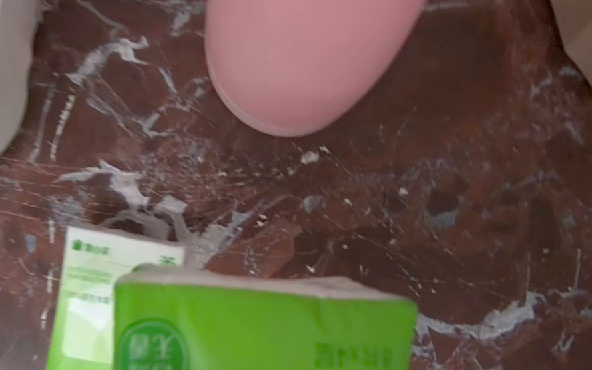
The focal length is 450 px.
pixel (x=103, y=264) camera depth: 0.186 m
pixel (x=135, y=179) camera depth: 0.221 m
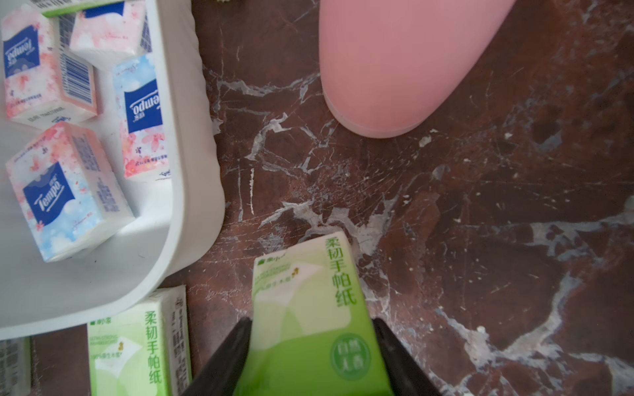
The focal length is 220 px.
pixel (x=224, y=87) camera depth: 0.173 m
the pink spray bottle located at (x=405, y=62) camera depth: 0.088 m
